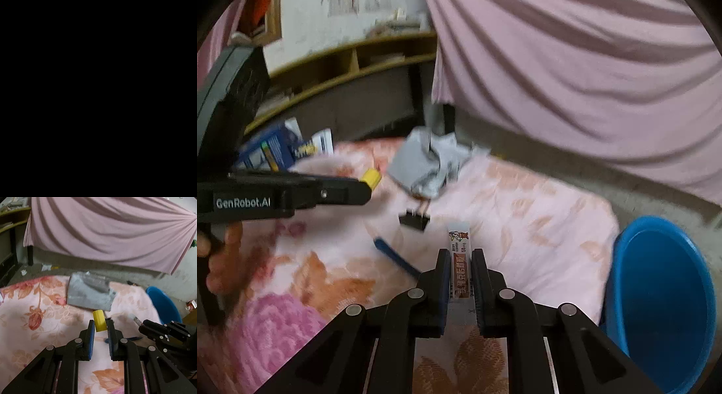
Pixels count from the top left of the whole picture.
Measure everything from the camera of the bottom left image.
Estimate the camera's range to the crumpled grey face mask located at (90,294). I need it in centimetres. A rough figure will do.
17 cm.

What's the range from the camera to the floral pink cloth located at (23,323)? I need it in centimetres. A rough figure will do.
11 cm.

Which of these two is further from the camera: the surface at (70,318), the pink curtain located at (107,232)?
The pink curtain located at (107,232).

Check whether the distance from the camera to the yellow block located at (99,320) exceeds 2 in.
Yep.

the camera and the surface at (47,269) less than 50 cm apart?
Nope.

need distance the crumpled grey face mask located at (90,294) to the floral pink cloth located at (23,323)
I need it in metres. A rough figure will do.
0.13 m.

